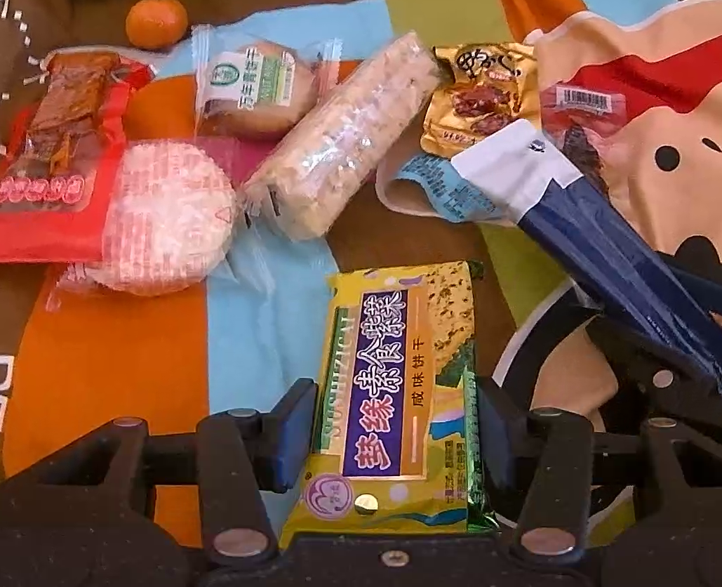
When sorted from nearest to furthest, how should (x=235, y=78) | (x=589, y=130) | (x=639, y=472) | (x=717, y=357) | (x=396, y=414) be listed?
(x=639, y=472) → (x=396, y=414) → (x=717, y=357) → (x=235, y=78) → (x=589, y=130)

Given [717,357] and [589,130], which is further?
[589,130]

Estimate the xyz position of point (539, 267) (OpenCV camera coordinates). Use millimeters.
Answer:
(76, -11, 215)

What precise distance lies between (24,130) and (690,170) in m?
0.331

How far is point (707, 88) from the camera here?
252mm

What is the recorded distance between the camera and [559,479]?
75 millimetres

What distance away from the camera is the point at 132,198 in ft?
0.637

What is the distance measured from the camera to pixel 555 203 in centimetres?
19.0

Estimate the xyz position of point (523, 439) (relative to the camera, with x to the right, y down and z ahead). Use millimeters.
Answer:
(33, 30, 101)

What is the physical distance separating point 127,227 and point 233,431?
0.126m

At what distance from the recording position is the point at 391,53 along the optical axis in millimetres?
241

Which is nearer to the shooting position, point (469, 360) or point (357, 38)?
point (469, 360)

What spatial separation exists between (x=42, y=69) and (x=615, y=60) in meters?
0.345

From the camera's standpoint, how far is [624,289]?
0.172 metres

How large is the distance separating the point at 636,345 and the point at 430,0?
23.8 centimetres

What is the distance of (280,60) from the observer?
0.759ft

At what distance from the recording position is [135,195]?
19.5 centimetres

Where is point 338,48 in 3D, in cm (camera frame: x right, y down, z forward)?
(-1.3, -12.9, 25.5)

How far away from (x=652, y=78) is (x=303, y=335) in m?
0.258

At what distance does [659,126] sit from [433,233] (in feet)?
0.483

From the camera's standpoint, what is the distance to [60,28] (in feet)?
0.819

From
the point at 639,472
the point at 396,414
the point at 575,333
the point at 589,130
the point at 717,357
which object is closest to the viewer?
the point at 639,472

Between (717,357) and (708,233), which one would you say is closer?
(717,357)
